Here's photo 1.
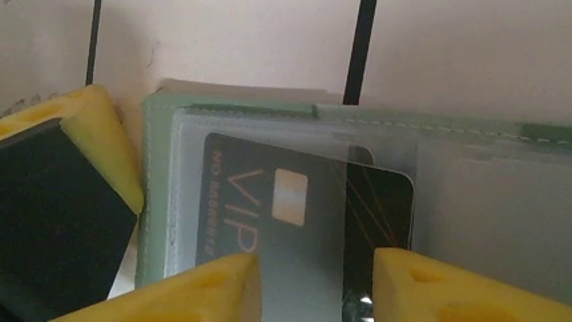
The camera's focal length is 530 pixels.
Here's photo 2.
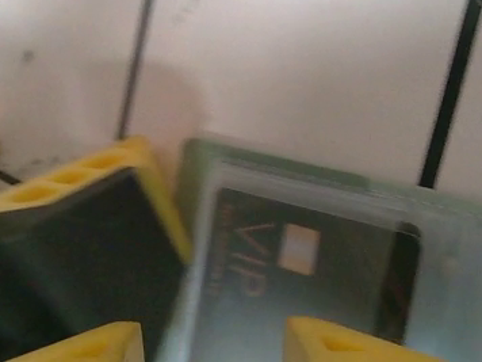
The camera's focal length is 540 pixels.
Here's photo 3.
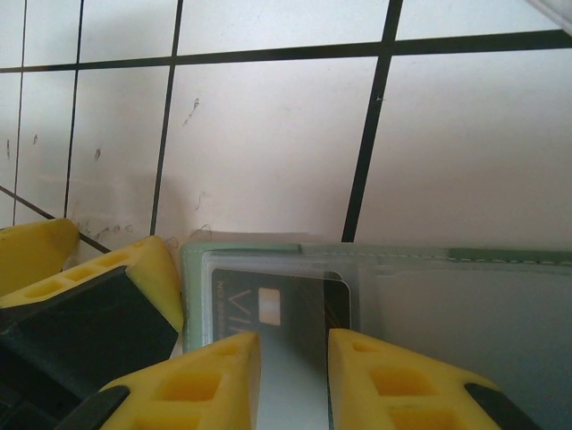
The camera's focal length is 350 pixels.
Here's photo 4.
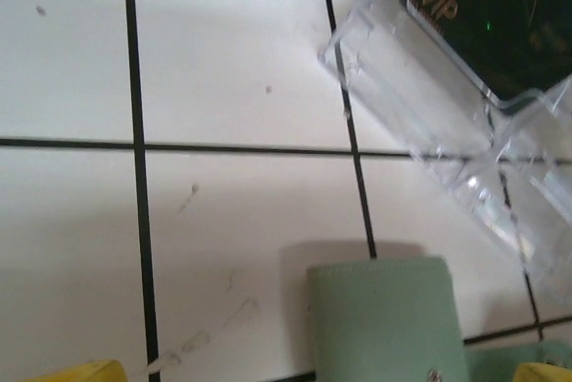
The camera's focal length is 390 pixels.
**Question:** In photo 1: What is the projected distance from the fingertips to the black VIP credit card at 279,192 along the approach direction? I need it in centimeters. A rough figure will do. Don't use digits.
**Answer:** Three centimetres.

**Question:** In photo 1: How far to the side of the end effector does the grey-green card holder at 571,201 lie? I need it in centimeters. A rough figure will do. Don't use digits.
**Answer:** Four centimetres right.

